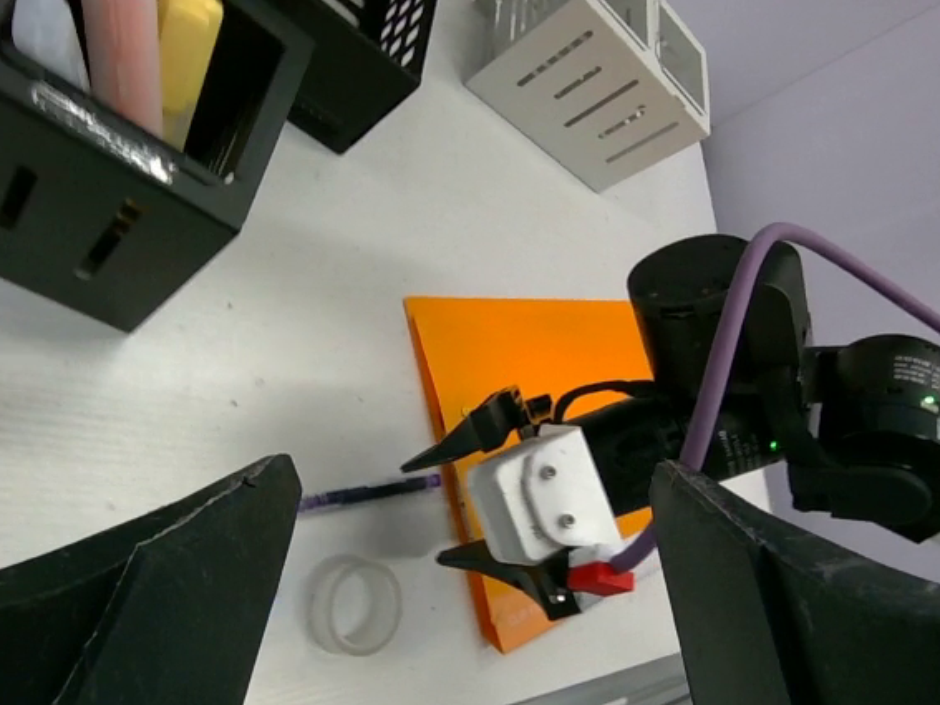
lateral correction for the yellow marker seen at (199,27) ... left 107 mm
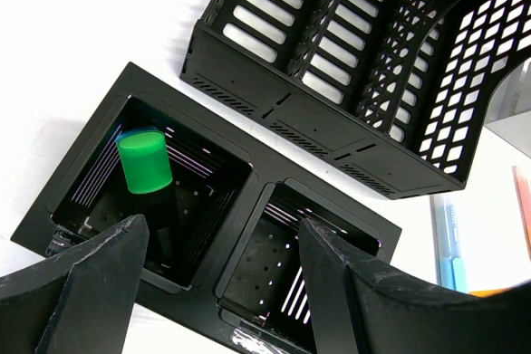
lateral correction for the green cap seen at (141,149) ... left 45 mm
